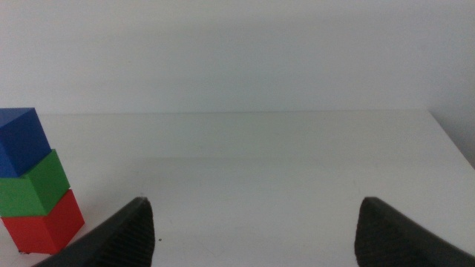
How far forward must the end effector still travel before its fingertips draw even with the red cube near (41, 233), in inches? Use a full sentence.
Ignoring sideways offset, the red cube near (41, 233) is ahead of the fingertips along the tool axis by 7.5 in.
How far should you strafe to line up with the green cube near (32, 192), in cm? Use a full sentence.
Measured sideways from the fingers, the position of the green cube near (32, 192) is 20.9 cm to the left.
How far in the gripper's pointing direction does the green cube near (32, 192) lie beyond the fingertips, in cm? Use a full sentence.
Along where the gripper points, the separation between its tips and the green cube near (32, 192) is 18.9 cm.
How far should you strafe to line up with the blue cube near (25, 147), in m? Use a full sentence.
For the fingers to line up with the blue cube near (25, 147), the hand should shift 0.213 m to the left.
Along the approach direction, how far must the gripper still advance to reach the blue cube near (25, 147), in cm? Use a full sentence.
Depth-wise, along the approach, the blue cube near (25, 147) lies in front of the fingers by 20.0 cm.
